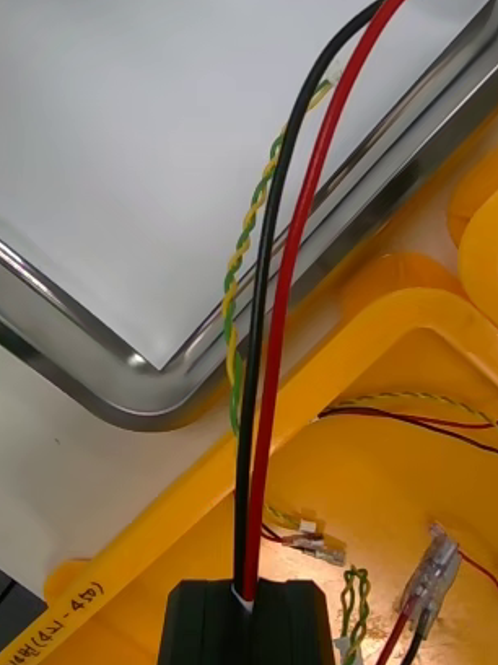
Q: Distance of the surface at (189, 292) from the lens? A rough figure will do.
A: 29 centimeters
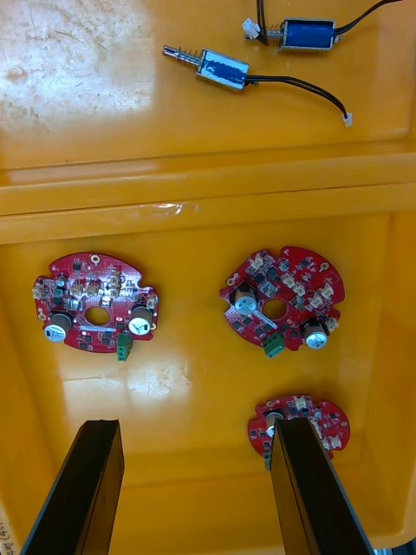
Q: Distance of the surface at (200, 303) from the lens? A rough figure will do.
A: 27 centimeters
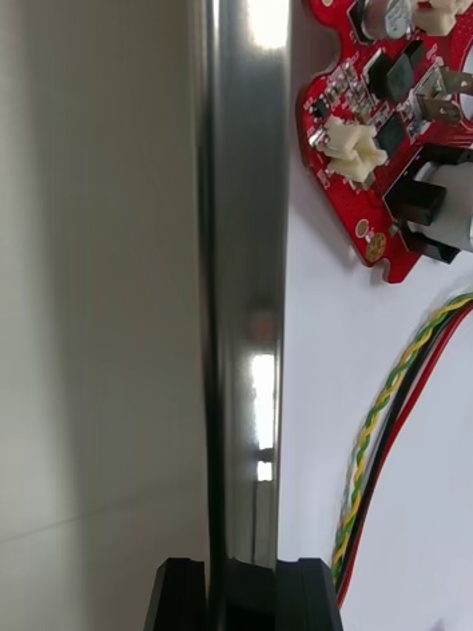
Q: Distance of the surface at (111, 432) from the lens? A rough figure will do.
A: 12 centimeters
